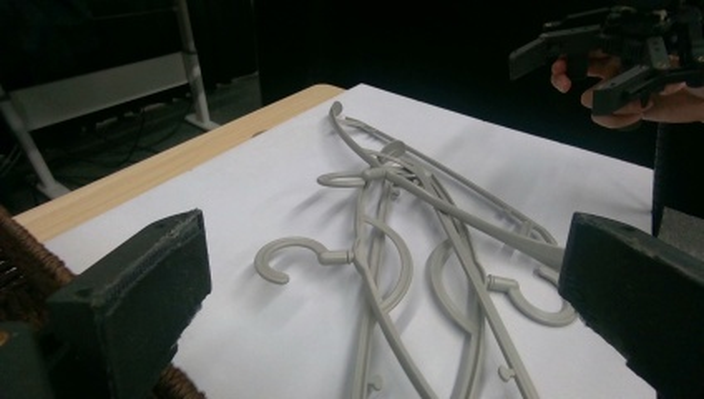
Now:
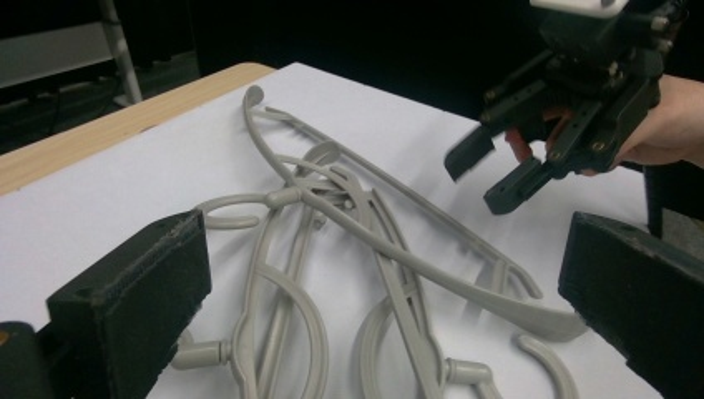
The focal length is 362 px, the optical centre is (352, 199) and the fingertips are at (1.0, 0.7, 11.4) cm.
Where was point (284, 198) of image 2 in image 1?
[375, 174]
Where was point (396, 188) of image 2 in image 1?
[448, 174]
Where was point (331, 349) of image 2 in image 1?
[414, 263]
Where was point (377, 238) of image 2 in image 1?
[441, 201]
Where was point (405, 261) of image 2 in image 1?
[461, 217]
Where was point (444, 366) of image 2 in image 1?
[486, 279]
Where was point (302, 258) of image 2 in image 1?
[386, 215]
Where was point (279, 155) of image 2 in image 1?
[364, 148]
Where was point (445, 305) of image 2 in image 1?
[487, 247]
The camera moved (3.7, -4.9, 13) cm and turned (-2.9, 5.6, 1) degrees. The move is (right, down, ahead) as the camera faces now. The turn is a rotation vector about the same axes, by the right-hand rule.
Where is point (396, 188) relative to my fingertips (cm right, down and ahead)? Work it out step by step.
Match in image 1: (448, 174)
Lens distortion: small
Without the rotation = (448, 174) rotated by (2.9, -5.6, -1) degrees = (411, 155)
Disparity in y = 155 - 188 = -33 px
Pixels from centre = 155 - 199 = -44 px
Depth = (focal length * move down - pixels from centre * move ahead) / disparity = (362 * (-4.9) - (-44) * 13) / (-33) = (-1773.8 - (-572)) / (-33) = -1201.8 / (-33) = 36.4 cm
Right of the camera = (x - centre x) * depth / focal length = (396 - 352) * 36.4 / 362 = 4.4 cm
Down from the camera = (y - centre y) * depth / focal length = (188 - 199) * 36.4 / 362 = -1.1 cm
Offset = (right, down, depth) - fingertips = (4.4, -1.1, 36.4) - (1.0, 0.7, 11.4) = (3.4, -1.8, 25.0) cm
Is that point where the fingertips would close? no
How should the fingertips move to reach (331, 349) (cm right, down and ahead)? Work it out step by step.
Match in image 1: (414, 263)
Lens distortion: small
Without the rotation = (414, 263) rotated by (2.9, -5.6, -1) degrees = (379, 243)
Disparity in y = 243 - 349 = -106 px
Pixels from centre = 243 - 199 = 44 px
Depth = (focal length * move down - pixels from centre * move ahead) / disparity = (362 * (-4.9) - 44 * 13) / (-106) = (-1773.8 - 572) / (-106) = -2345.8 / (-106) = 22.1 cm
Right of the camera = (x - centre x) * depth / focal length = (331 - 352) * 22.1 / 362 = -1.3 cm
Down from the camera = (y - centre y) * depth / focal length = (349 - 199) * 22.1 / 362 = 9.2 cm
Offset = (right, down, depth) - fingertips = (-1.3, 9.2, 22.1) - (1.0, 0.7, 11.4) = (-2.3, 8.5, 10.7) cm
Is that point where the fingertips would close? no
